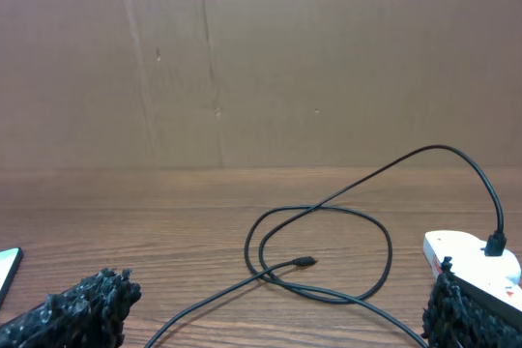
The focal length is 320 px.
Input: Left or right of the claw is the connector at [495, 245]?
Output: Right
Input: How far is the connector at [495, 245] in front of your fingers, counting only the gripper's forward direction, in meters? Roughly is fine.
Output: 0.16 m
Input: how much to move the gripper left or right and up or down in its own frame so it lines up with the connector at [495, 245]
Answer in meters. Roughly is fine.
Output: 0.19 m to the right, 0.11 m down
